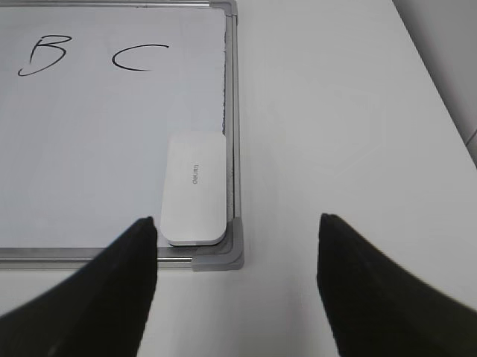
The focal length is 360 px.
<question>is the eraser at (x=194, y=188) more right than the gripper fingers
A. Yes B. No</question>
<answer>B</answer>
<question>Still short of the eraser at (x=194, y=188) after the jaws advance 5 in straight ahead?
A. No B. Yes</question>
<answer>B</answer>
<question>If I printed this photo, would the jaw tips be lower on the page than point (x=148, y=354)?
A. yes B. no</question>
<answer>B</answer>
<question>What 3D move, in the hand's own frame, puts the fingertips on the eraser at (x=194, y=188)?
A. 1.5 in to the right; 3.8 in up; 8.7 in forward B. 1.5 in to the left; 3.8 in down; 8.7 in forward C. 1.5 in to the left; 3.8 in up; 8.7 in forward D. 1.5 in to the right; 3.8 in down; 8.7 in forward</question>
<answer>B</answer>
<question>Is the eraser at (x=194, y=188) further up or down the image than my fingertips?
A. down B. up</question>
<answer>B</answer>
